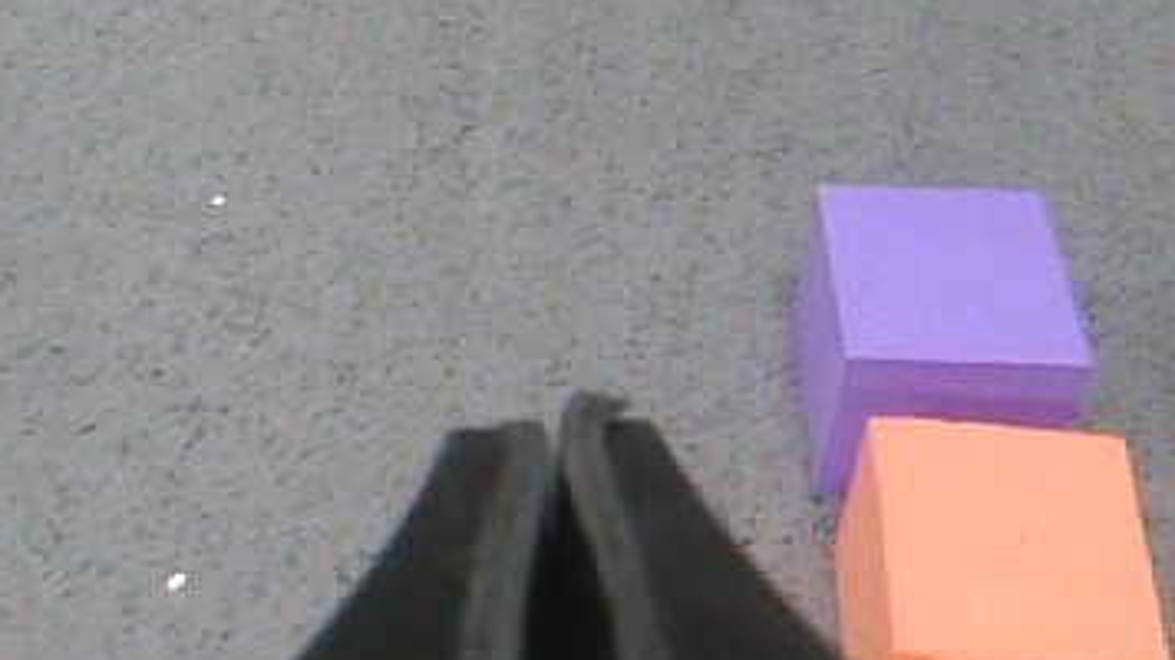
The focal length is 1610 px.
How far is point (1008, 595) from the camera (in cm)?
35.0
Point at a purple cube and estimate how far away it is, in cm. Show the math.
Location: (935, 311)
Opposite edges: (800, 344), (1078, 304)
Size in pixels = sqrt((1078 - 800)**2 + (344 - 304)**2) = 281 px
Real size ~ 7.3 cm
Distance from the camera = focal length * real size / size in pixels = 1610 * 7.3 / 281 = 41.8 cm
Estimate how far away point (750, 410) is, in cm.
45.9
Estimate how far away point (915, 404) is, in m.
0.409
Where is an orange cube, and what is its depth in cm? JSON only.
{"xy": [995, 565], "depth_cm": 35.6}
